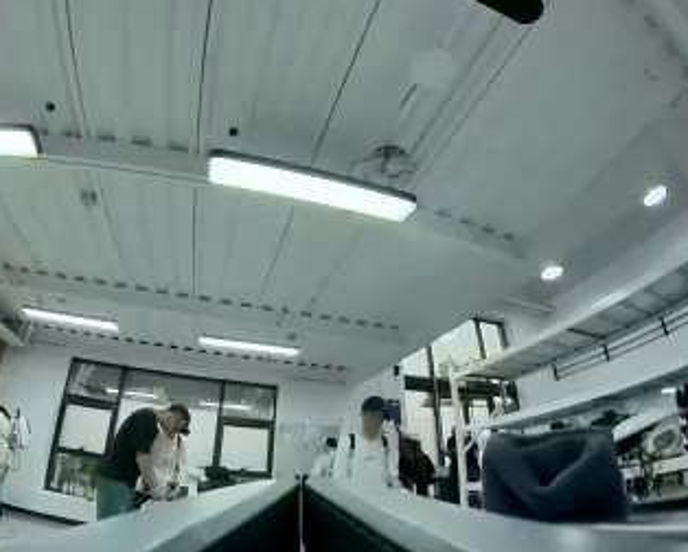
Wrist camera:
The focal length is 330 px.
<question>Next, the distance between the spot at (329,125) and the spot at (408,145). Report lengths in metres. Format: JSON</question>
<answer>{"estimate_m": 0.50}</answer>
<question>i need the depth for the spot at (408,145)
Report lengths in metres. Format: JSON</question>
<answer>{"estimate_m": 2.03}</answer>
<question>Report the depth value at the spot at (288,382). Report lengths in metres. Format: JSON</question>
<answer>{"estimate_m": 5.05}</answer>
<question>depth from camera for the spot at (329,125)
Report lengths in metres. Format: JSON</question>
<answer>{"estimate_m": 1.89}</answer>
<question>The spot at (518,158) is how far from the camera, in metres? Format: JSON</question>
<answer>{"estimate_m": 2.11}</answer>
<question>how far is the spot at (518,158) from the spot at (288,382) in real life
Report lengths in metres. Format: JSON</question>
<answer>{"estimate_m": 4.36}</answer>
<question>If you measured from the camera, how much farther would the spot at (31,362) be than the spot at (579,314), in metres? Format: JSON</question>
<answer>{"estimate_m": 1.88}</answer>
<question>What's the distance to the spot at (443,419) from the camera position, in metres? Format: JSON</question>
<answer>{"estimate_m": 6.14}</answer>
